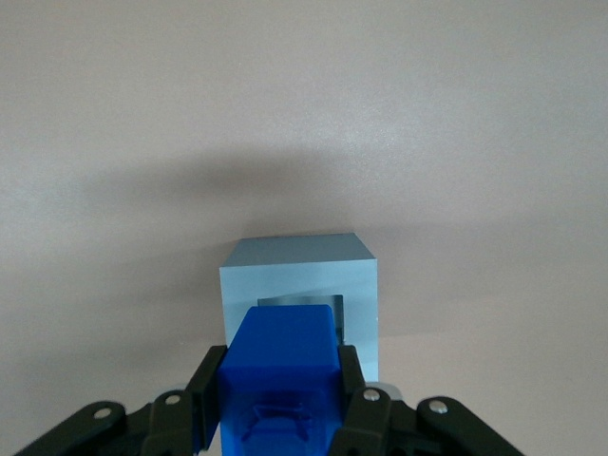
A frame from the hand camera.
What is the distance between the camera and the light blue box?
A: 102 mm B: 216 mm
B

